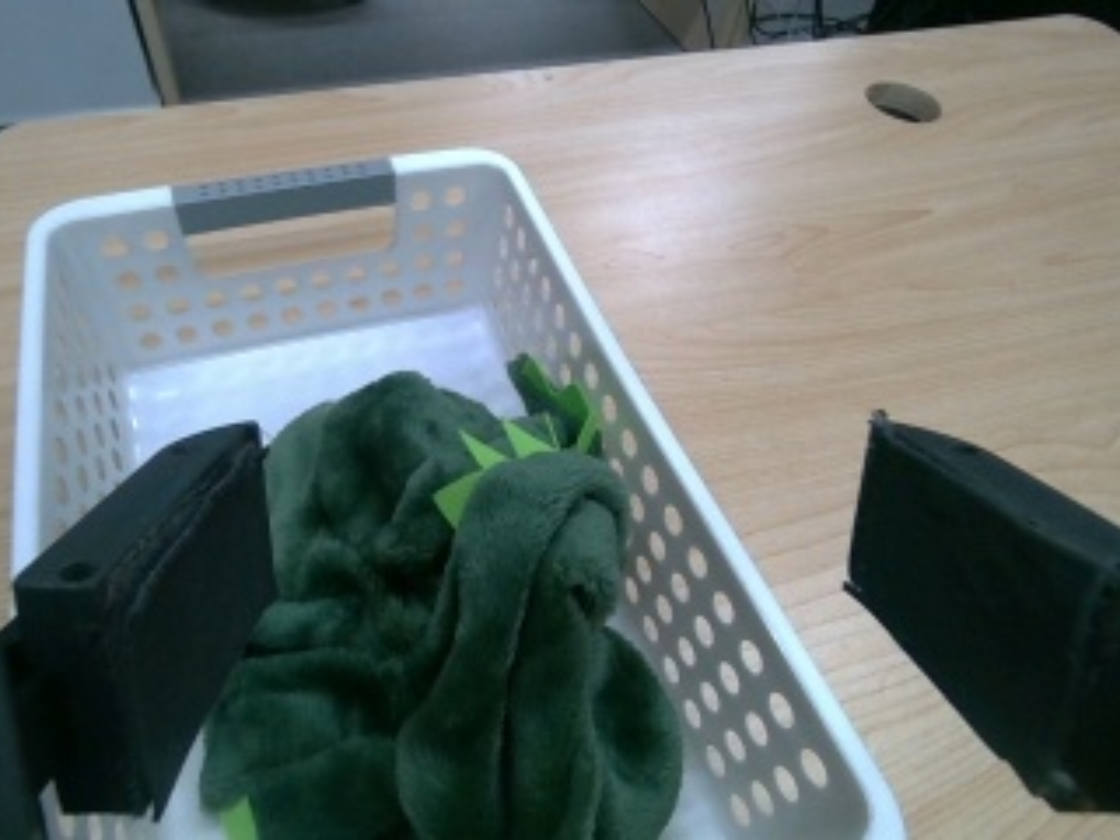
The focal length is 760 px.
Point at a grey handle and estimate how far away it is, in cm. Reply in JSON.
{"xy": [257, 201], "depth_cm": 27.4}
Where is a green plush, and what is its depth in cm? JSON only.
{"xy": [442, 708], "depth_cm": 16.2}
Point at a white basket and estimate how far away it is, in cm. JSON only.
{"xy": [169, 351], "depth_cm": 30.8}
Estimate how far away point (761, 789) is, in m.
0.200
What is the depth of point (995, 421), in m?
0.330
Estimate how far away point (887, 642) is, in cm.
26.4
